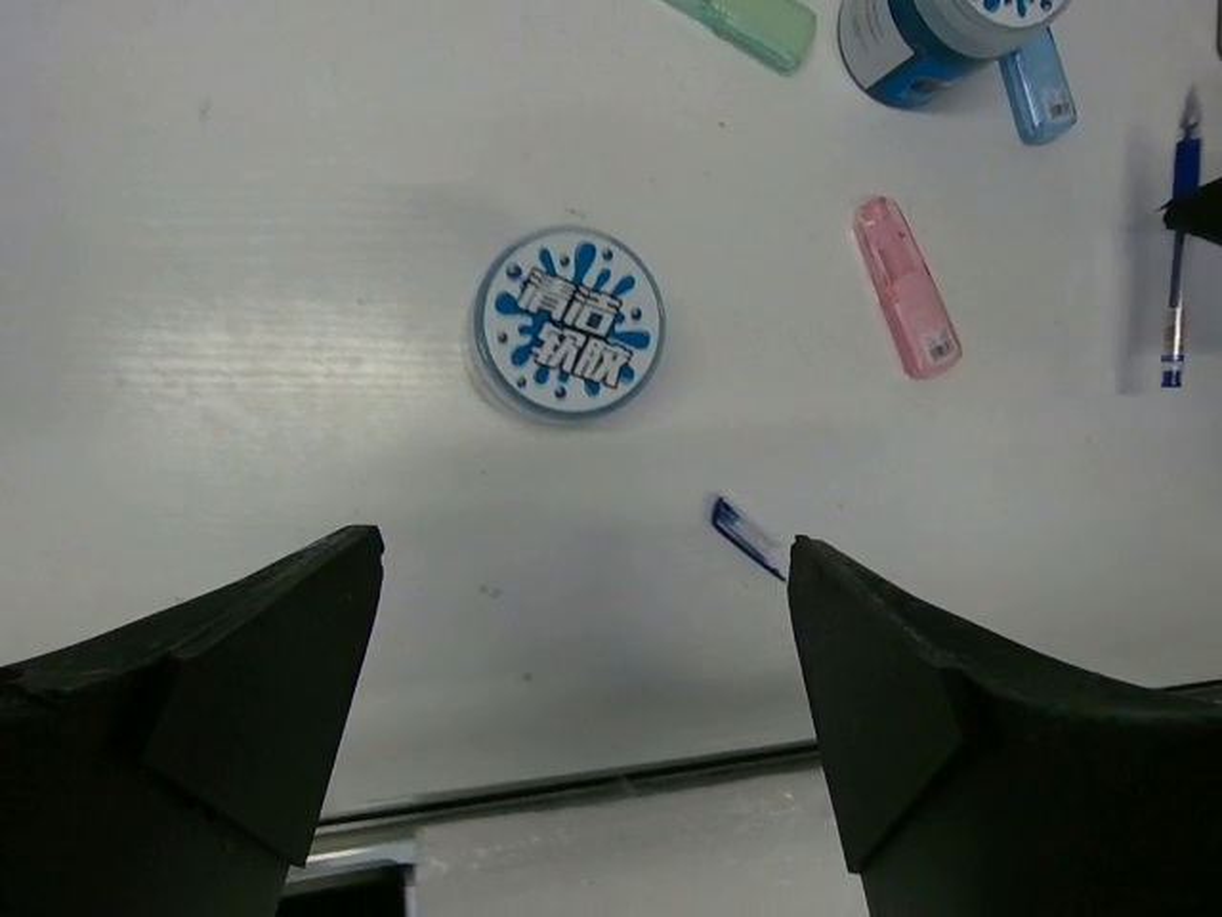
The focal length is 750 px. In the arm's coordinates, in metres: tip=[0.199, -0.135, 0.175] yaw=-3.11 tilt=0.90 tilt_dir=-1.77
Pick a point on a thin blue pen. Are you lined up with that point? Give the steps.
Thin blue pen: pixel (1190, 125)
Going straight down, the gripper lands at: (488, 499)
Error right in the image ~ 0.358 m
Error up in the image ~ 0.190 m
Image right, in the arm's axes = (cos(yaw), sin(yaw)) = (cos(-3.11), sin(-3.11)) = (-1.000, -0.032)
Image up, in the arm's axes = (-sin(yaw), cos(yaw)) = (0.032, -1.000)
Move = error right * image right + error up * image up = 0.358 * (-1.000, -0.032) + 0.190 * (0.032, -1.000) = (-0.352, -0.201) m
New position = tip + move = (0.199, -0.135) + (-0.352, -0.201) = (-0.153, -0.336) m
Length of the move = sqrt((-0.352)**2 + (-0.201)**2) = 0.405 m
Lined up (within 0.02 m)? 0.405 >= 0.02, so no
